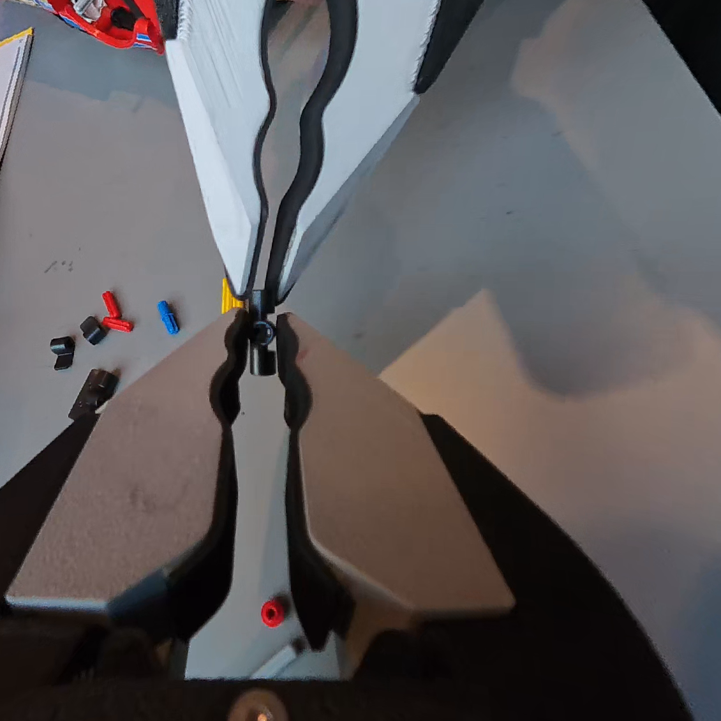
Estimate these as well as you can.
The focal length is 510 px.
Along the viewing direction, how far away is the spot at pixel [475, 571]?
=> 7.2 cm
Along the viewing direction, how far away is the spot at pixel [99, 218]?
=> 24.6 cm
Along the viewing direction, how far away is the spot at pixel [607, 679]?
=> 6.3 cm
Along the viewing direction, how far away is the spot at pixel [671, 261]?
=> 19.0 cm
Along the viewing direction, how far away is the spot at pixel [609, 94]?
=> 22.0 cm
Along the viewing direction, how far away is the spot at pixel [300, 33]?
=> 26.7 cm
